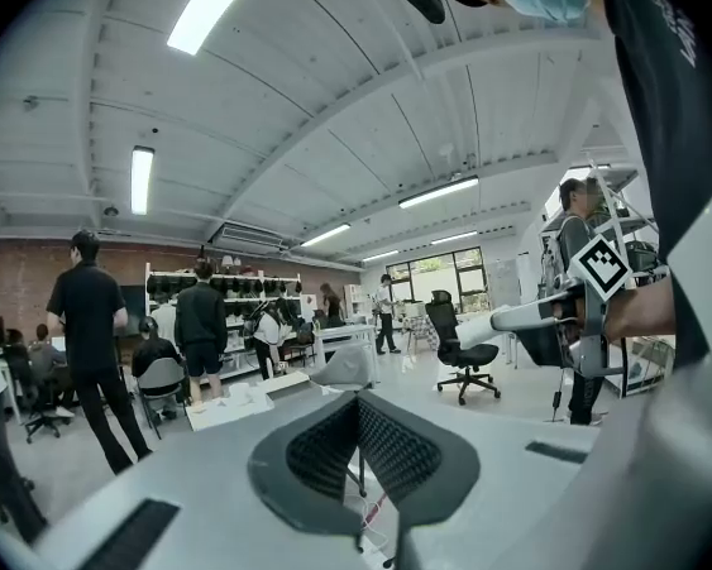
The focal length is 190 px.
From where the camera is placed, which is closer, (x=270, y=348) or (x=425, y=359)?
(x=270, y=348)

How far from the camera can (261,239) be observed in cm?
364.6

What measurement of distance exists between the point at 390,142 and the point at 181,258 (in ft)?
12.989

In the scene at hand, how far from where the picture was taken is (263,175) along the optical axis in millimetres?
2010

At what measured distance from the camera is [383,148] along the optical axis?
2.123m

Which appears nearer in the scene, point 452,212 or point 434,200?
point 434,200

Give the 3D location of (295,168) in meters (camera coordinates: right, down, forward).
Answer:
(-0.792, -1.552, 2.281)

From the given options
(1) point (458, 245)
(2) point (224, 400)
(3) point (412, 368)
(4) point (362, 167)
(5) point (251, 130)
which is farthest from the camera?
(1) point (458, 245)

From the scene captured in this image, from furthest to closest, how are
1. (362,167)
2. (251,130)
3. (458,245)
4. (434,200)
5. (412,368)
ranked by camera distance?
(458,245), (434,200), (412,368), (362,167), (251,130)

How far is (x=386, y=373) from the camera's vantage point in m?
2.777

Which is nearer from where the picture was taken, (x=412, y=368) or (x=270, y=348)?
(x=270, y=348)

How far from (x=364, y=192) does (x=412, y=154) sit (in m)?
1.053

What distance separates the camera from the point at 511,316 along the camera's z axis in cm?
20.2

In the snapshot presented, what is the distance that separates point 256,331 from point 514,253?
22.156ft

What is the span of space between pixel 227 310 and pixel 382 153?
3.463 m

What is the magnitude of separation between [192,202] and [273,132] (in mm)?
1860

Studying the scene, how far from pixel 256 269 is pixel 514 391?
16.438 feet

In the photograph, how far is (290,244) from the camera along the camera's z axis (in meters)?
4.654

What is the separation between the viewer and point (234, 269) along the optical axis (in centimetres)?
329.0

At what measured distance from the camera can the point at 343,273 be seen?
6.565 m

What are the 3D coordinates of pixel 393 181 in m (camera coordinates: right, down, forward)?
(0.604, -1.662, 2.854)

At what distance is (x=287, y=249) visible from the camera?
4.565 meters

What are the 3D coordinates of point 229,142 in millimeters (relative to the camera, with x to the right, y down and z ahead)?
(-1337, -1560, 1577)
